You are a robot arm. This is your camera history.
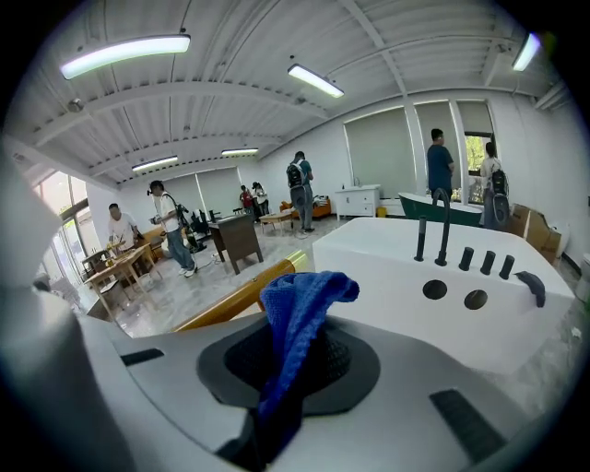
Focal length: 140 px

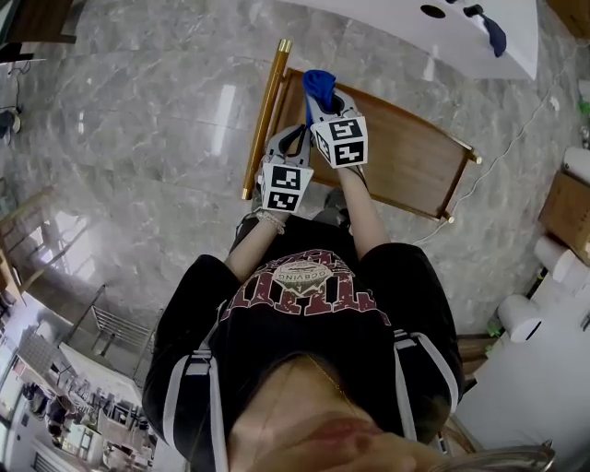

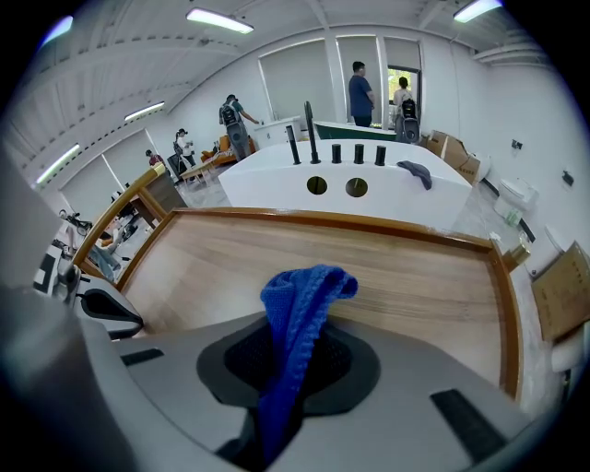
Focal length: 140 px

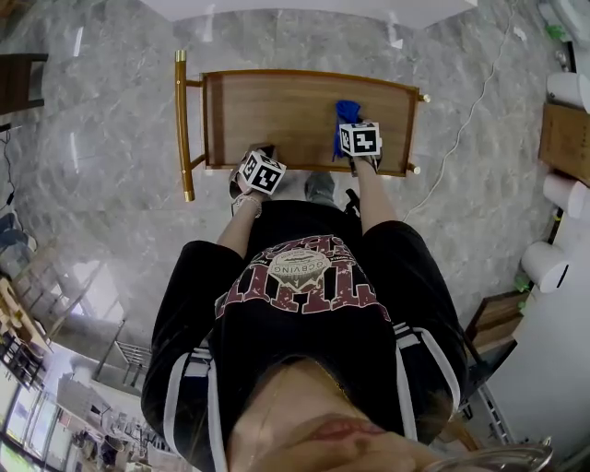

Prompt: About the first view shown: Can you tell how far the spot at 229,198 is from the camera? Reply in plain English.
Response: Roughly 16.1 ft from the viewpoint.

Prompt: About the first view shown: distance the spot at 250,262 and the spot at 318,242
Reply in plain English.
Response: Around 5.2 ft.

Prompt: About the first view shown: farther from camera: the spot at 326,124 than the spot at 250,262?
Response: yes

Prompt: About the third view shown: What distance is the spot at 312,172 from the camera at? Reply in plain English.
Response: 2.1 ft or so.

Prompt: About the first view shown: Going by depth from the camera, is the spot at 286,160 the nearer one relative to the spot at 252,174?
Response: yes

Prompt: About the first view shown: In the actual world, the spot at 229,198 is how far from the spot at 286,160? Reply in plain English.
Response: Looks like 8.2 ft.

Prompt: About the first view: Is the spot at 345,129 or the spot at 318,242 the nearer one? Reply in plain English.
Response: Pretty sure it's the spot at 318,242.

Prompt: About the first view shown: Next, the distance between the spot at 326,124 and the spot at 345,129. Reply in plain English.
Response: Around 1.7 ft, point to point.

